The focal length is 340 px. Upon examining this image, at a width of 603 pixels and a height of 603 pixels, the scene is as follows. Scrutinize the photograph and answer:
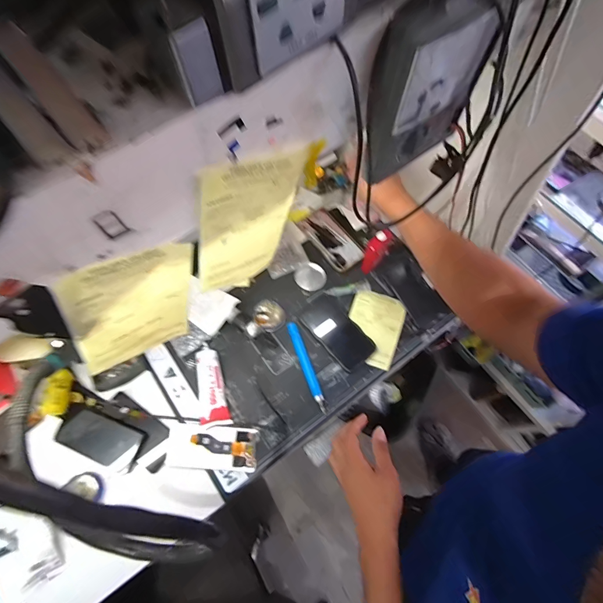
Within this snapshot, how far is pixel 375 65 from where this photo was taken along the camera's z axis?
26.3 centimetres

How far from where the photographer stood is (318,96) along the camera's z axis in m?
0.259

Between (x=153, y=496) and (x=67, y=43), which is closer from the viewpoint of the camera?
(x=67, y=43)

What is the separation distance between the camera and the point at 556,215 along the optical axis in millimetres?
708

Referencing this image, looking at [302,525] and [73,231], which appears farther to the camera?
[302,525]

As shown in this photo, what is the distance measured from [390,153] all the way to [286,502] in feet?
4.120

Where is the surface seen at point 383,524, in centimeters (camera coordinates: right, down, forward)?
(10.1, 27.4, 42.0)

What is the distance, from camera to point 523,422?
3.914 feet

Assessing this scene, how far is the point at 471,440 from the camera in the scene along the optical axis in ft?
4.217

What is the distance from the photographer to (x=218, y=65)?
0.622 feet

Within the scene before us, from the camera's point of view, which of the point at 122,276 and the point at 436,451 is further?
the point at 436,451

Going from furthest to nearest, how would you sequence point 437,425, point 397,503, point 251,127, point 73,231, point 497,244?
1. point 437,425
2. point 497,244
3. point 397,503
4. point 251,127
5. point 73,231

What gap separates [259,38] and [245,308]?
0.570 metres

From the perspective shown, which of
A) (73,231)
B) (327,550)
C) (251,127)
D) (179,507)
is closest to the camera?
(73,231)

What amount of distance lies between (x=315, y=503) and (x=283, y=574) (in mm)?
231

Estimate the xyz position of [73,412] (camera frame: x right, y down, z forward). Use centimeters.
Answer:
(-44.8, 21.7, 67.0)

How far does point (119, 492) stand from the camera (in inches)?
22.86

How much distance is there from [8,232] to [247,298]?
546 mm

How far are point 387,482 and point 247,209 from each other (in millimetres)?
384

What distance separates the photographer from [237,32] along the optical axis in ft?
0.591

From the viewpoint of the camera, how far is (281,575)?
1118 millimetres

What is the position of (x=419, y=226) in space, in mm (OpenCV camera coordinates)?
(171, -109, 492)

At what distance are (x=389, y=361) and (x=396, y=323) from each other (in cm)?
7.8
